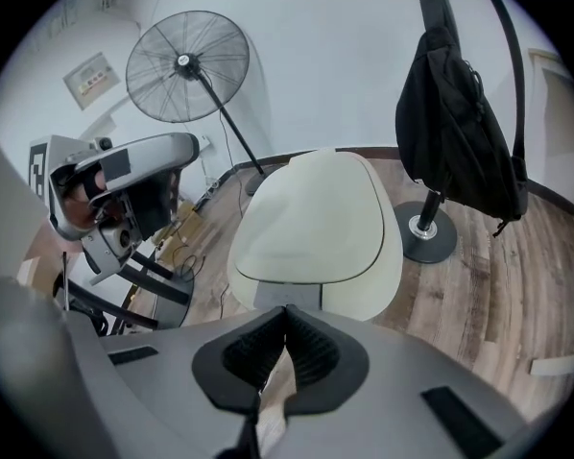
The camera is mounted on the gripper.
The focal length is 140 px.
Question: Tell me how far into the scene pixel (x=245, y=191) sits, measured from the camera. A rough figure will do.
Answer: 135 cm.

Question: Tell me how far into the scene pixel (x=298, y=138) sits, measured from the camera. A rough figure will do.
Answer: 106 cm.

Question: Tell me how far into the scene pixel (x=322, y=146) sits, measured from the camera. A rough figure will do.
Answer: 102 cm.

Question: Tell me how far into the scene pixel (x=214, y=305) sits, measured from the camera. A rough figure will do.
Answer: 67 cm.

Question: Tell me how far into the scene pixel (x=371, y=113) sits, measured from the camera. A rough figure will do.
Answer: 65 cm.

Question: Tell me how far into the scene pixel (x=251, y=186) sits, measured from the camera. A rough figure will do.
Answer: 128 cm.

